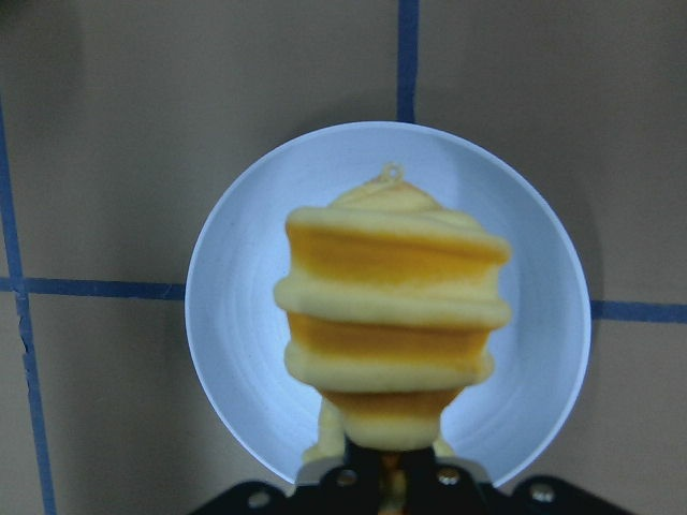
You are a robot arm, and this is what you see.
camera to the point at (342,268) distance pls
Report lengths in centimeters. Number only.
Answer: 13.1
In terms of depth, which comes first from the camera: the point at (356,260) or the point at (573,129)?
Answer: point at (356,260)
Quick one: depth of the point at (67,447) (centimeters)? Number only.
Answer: 33.1
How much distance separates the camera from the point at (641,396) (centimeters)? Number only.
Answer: 25.5
